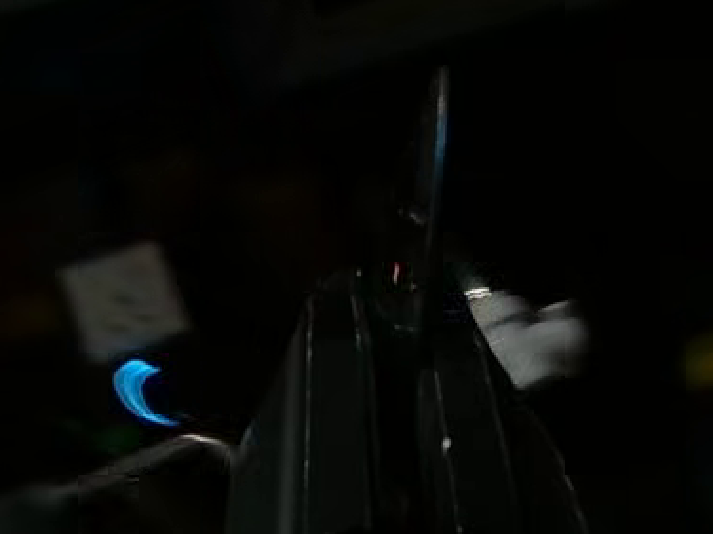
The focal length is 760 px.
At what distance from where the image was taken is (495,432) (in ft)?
0.244

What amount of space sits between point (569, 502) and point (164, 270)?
61.8 cm

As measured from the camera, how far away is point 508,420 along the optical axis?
0.077 metres

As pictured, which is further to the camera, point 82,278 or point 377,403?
point 82,278

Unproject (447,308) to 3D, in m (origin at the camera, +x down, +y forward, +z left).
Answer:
(0.004, 0.084, -0.010)

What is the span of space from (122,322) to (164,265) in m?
0.061

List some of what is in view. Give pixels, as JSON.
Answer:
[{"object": "thin metal utensil", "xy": [430, 173]}]

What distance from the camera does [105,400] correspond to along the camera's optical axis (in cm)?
61.9

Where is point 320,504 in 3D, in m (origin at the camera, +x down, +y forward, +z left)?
(0.021, 0.068, 0.003)

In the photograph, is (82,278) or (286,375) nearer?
(286,375)

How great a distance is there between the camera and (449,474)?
2.77 inches

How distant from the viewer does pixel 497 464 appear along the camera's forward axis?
0.236 ft

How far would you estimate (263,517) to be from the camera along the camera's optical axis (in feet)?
0.228

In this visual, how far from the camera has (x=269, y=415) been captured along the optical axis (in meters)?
0.079

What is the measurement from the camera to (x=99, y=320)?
0.636 metres

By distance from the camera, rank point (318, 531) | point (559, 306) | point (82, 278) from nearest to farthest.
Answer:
point (318, 531) → point (559, 306) → point (82, 278)

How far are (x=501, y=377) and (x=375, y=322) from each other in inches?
0.61
